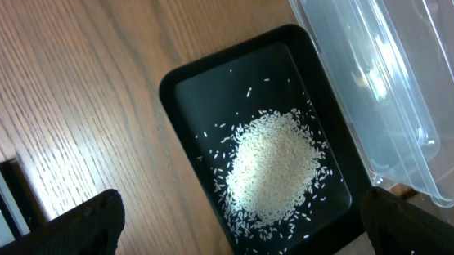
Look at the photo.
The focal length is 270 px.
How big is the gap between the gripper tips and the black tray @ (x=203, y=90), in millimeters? 227 mm
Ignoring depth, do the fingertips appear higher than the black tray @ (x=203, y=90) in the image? no
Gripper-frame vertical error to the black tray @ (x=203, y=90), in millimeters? down 46 mm
